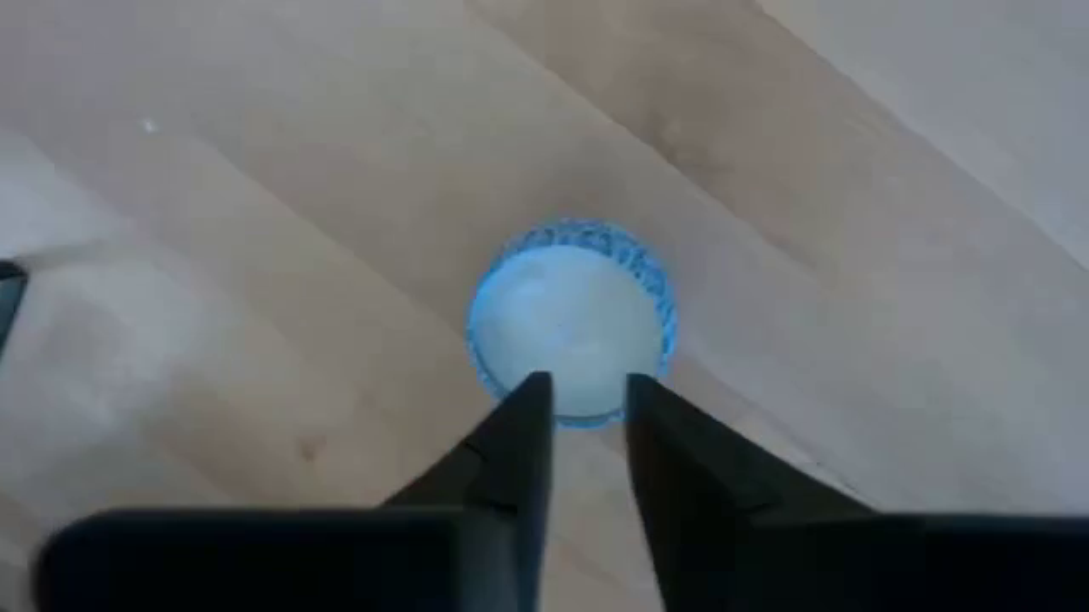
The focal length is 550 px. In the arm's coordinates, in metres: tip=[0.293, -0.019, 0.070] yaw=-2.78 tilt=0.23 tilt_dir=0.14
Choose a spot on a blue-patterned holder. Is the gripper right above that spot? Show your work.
Blue-patterned holder: at (591, 235)
Where the gripper would land: (620, 313)
Error right in the picture ≈ -0.010 m
Error up in the picture ≈ 0.023 m
Picture right, in the arm's axes = (cos(yaw), sin(yaw)) = (cos(-2.78), sin(-2.78)) = (-0.935, -0.354)
Picture up, in the arm's axes = (-sin(yaw), cos(yaw)) = (0.354, -0.935)
Move = error right * picture right + error up * picture up = -0.010 * (-0.935, -0.354) + 0.023 * (0.354, -0.935) = (0.017, -0.018) m
New position = tip + move = (0.293, -0.019) + (0.017, -0.018) = (0.310, -0.037) m
Distance to move = sqrt(0.017^2 + (-0.018)^2) = 0.025 m
Lined up (within 0.02 m)? 0.025 >= 0.02, so no
